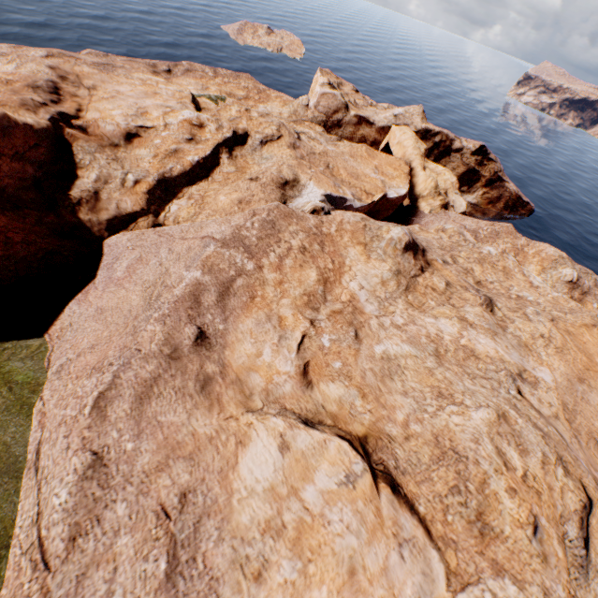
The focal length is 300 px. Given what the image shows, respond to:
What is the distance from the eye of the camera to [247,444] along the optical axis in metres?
13.3

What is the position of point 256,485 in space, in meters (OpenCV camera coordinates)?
(-1.73, 7.64, 12.27)

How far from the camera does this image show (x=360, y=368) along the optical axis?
61.9ft

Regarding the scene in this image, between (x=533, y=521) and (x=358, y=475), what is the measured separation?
8.05 metres

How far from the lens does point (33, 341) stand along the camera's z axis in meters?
16.2

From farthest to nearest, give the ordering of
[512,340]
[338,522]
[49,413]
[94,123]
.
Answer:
1. [94,123]
2. [512,340]
3. [49,413]
4. [338,522]

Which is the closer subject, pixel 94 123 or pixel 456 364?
pixel 456 364

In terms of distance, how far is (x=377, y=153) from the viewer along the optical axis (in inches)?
1772

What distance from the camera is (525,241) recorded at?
40.0m

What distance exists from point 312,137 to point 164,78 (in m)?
24.0

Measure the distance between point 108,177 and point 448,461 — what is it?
31518mm

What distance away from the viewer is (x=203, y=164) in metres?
30.1

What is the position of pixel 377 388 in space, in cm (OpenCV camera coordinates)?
(468, 534, 1779)

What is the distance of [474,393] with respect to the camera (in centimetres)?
1760

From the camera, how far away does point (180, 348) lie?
15.8 m

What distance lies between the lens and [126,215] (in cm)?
2443

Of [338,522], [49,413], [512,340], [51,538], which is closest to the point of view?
[51,538]

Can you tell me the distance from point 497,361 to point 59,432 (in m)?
24.8

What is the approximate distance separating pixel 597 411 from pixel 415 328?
13.2 m

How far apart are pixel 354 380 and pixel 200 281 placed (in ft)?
36.4

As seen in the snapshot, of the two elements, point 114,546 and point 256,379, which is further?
point 256,379

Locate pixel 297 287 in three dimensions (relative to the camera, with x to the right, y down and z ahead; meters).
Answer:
(-0.13, -0.79, 21.11)

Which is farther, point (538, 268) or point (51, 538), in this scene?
point (538, 268)
